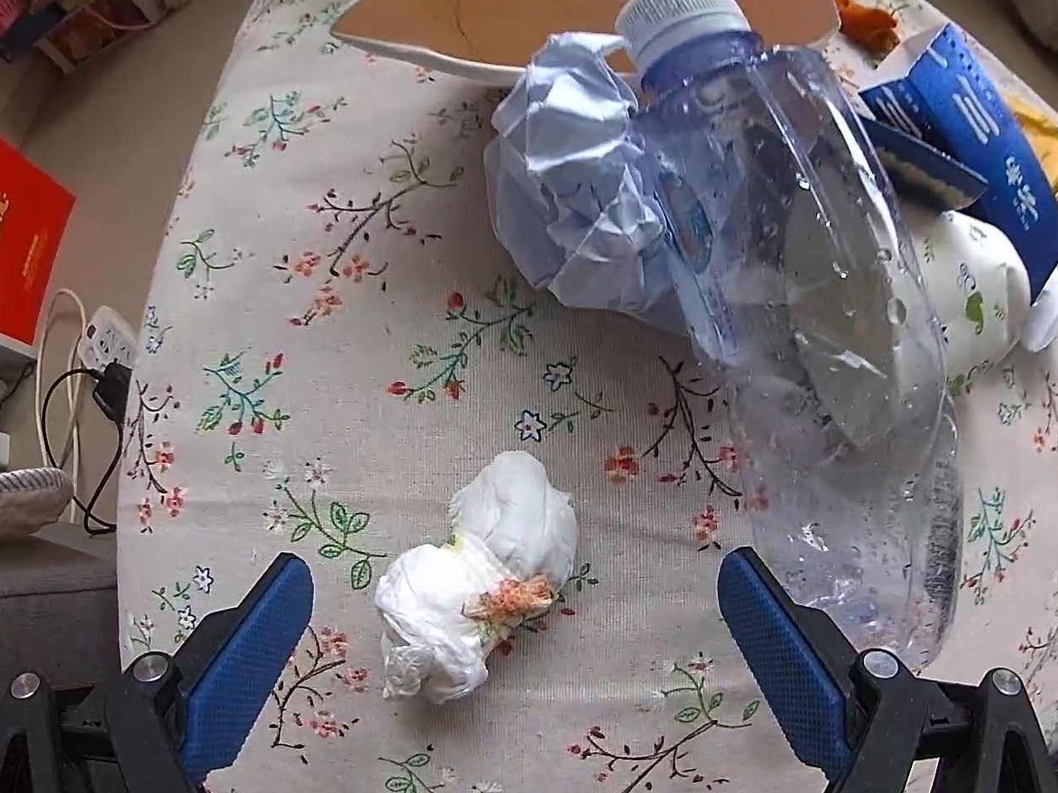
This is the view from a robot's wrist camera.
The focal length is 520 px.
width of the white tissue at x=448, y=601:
3.1 centimetres
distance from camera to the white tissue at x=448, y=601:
12.1 centimetres
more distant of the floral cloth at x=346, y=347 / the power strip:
the power strip
